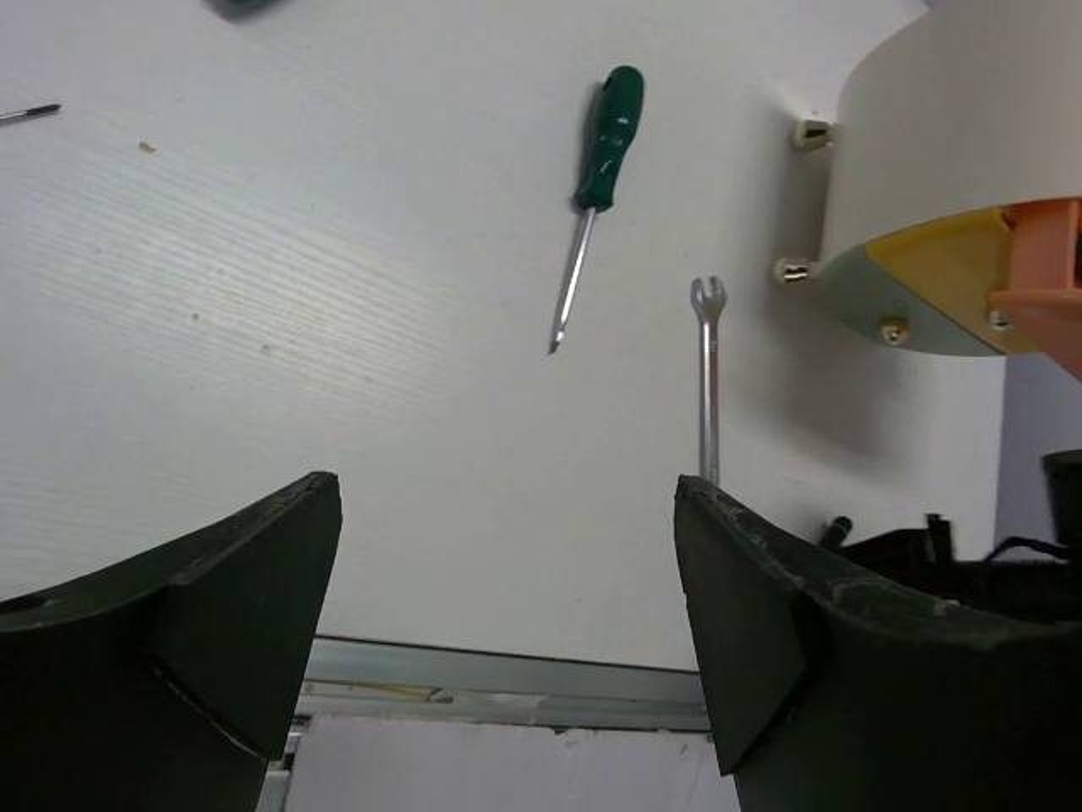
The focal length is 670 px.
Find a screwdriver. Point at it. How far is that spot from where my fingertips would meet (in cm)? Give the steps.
Where the fingertips would meet: at (504, 487), depth ≈ 14.9 cm
Screwdriver: at (617, 105), depth ≈ 42.6 cm
Ahead = object depth - fingertip depth = 42.6 - 14.9 = 27.7 cm
Right of the fingertips ≈ 6.3 cm
Down from the fingertips ≈ -21.4 cm
Straight-line distance = sqrt(ahead^2 + right^2 + down^2) = sqrt(27.7^2 + 6.3^2 + (-21.4)^2) = 35.6 cm
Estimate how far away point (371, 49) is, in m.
0.364
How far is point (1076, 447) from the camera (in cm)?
72.8
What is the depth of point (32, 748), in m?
0.062
